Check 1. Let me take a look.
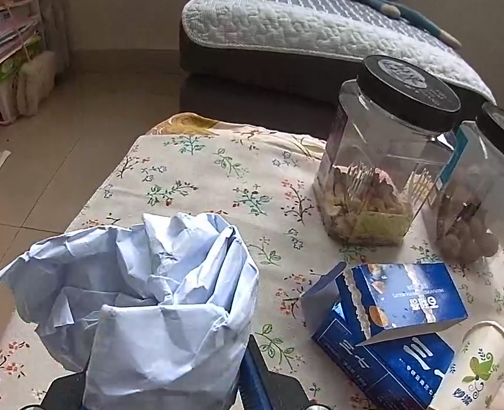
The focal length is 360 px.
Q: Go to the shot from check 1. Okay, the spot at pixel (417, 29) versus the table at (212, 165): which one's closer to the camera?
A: The table at (212, 165), it seems.
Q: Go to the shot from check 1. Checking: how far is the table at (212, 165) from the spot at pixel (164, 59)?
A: Looks like 89.3 cm.
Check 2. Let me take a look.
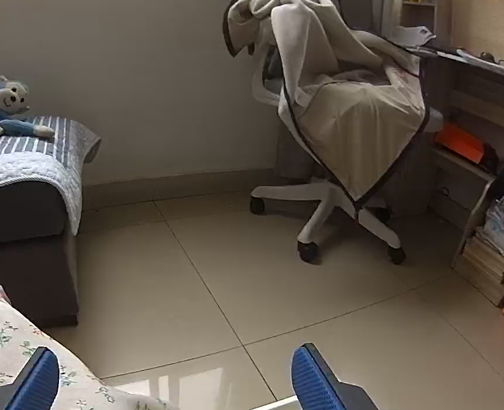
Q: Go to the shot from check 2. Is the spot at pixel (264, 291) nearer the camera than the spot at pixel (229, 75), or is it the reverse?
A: Going with the spot at pixel (264, 291).
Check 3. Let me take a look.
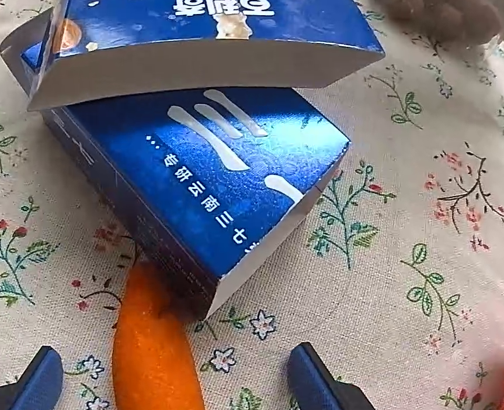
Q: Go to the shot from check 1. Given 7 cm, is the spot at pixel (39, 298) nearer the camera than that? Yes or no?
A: No.
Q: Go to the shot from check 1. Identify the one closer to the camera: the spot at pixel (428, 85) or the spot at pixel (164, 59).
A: Looks like the spot at pixel (428, 85).
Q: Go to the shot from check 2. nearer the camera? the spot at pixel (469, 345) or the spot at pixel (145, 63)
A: The spot at pixel (469, 345), it seems.
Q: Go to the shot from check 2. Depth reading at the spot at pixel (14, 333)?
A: 34.5 cm.
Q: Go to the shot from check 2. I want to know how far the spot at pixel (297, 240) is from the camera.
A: About 116.0 cm.
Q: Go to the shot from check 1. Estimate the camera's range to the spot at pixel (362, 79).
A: The spot at pixel (362, 79) sits about 27.0 cm away.
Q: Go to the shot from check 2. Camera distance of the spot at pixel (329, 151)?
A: I'd say 84.2 cm.
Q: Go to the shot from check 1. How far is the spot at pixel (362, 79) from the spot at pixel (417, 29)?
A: About 53.6 cm.
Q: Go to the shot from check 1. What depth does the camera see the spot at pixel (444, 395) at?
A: Roughly 20.4 cm.
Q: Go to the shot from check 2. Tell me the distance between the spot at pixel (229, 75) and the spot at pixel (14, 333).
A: That's roughly 114.5 cm.
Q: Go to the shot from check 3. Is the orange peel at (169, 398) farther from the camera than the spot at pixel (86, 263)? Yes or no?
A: No.
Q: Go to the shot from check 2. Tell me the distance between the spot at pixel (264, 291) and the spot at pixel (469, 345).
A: 60.5 cm
